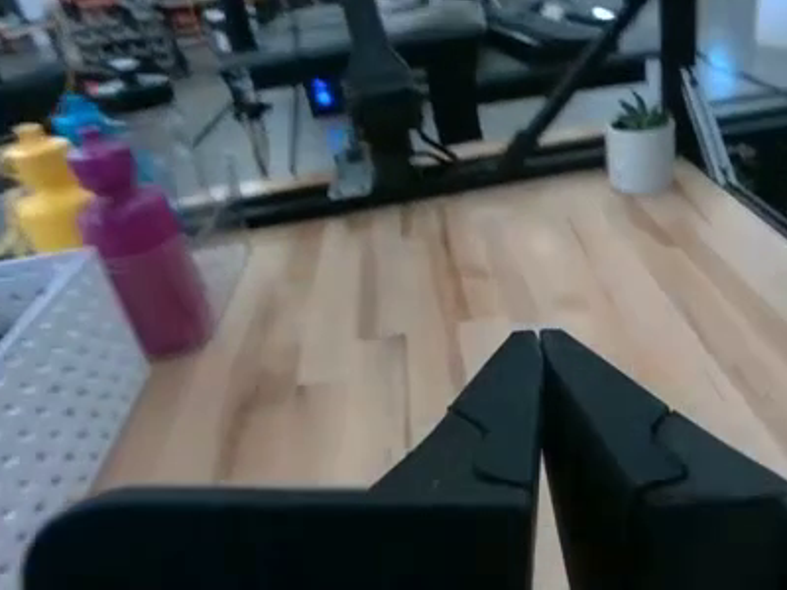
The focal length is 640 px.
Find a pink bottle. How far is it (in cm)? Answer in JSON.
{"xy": [128, 225], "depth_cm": 49.2}
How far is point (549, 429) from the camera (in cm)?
8.8
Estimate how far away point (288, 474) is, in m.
0.41
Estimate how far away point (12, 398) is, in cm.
36.3
